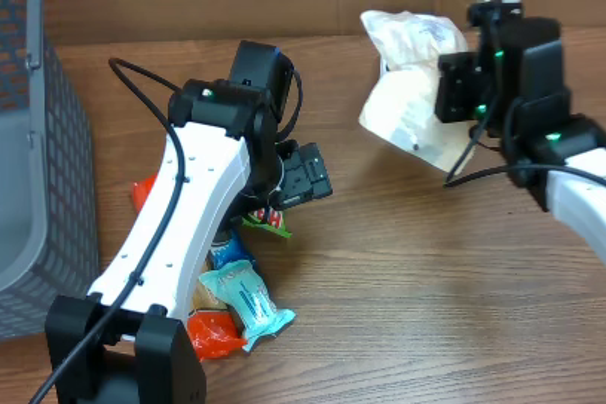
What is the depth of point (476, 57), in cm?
75.0
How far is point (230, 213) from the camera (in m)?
0.746
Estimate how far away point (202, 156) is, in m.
0.540
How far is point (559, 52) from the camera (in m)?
0.607
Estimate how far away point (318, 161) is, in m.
0.772
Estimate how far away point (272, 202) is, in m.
0.744
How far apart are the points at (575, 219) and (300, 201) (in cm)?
30.5
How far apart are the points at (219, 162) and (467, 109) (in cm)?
32.8
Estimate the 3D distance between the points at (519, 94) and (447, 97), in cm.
11.1
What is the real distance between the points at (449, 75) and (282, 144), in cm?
19.6
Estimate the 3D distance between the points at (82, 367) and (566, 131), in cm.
45.6
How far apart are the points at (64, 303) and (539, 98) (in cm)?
44.8
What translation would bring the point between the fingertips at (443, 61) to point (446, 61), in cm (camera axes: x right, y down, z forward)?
0.1, 0.6, -2.1
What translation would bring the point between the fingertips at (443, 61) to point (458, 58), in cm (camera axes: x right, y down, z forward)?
0.6, 2.0, -7.7
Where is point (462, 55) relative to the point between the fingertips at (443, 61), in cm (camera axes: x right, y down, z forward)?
1.0, 1.7, -7.9
